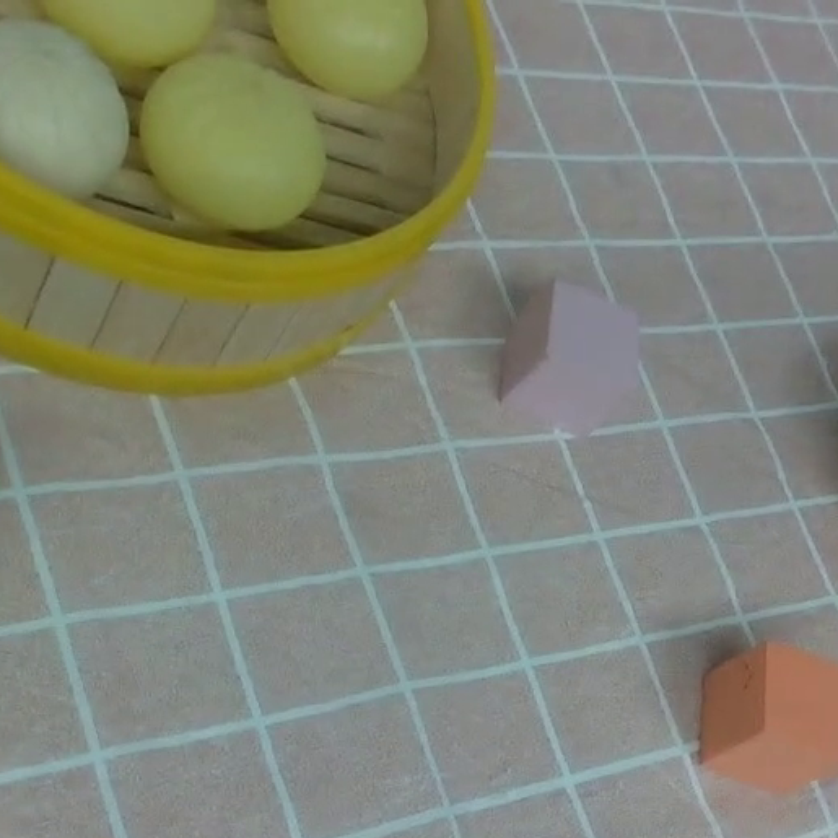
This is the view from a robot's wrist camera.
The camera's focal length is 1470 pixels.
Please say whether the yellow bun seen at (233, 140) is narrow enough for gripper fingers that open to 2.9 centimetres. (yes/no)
No

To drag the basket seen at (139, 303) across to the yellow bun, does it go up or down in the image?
Up

